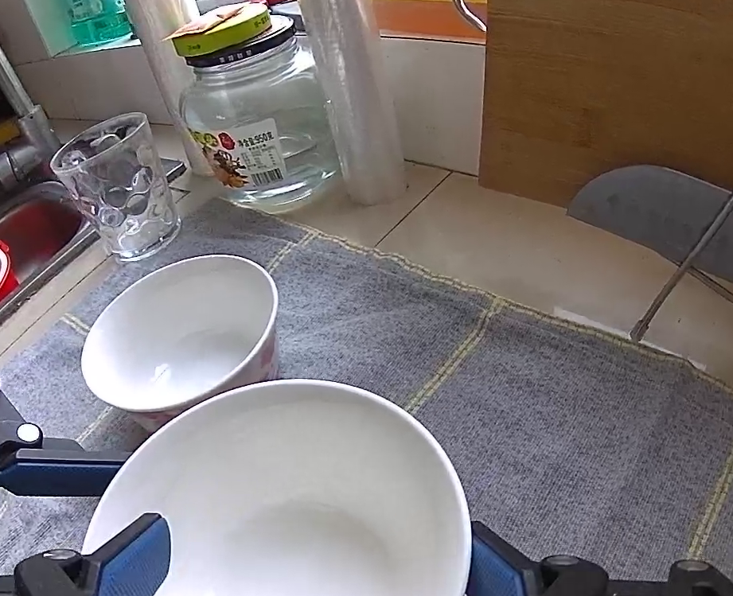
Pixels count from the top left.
the spot at pixel (53,446) camera distance (centimetres) = 16.6
the spot at pixel (379,451) camera distance (centimetres) = 15.5
farther from lens, the spot at pixel (722,118) or the spot at pixel (486,568) = spot at pixel (722,118)
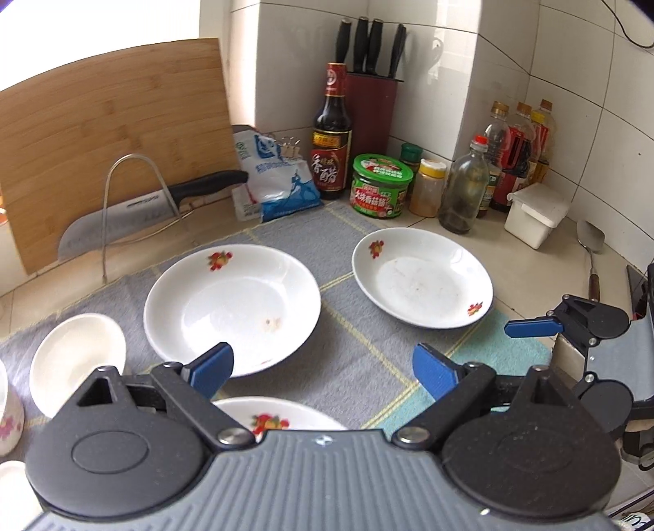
the spot at pixel (240,288) camera distance (centimetres) = 34.6
the spot at pixel (367,423) camera distance (centimetres) = 24.1
farther from lens, the spot at pixel (305,218) or the spot at pixel (514,291) = spot at pixel (305,218)
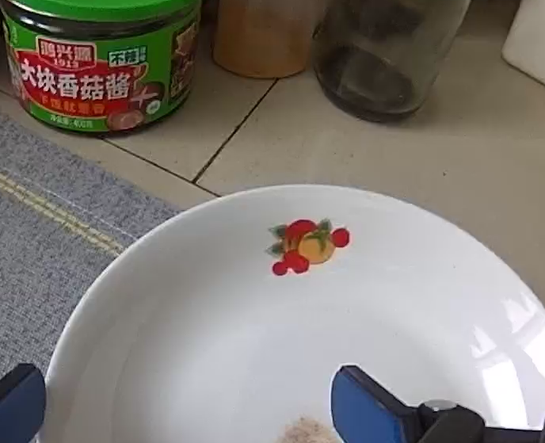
the spot at pixel (173,66) camera distance (centimetres) = 26.6
the spot at pixel (487,30) camera distance (centimetres) = 42.0
farther from lens, the spot at pixel (98,129) or the spot at pixel (410,127) = spot at pixel (410,127)
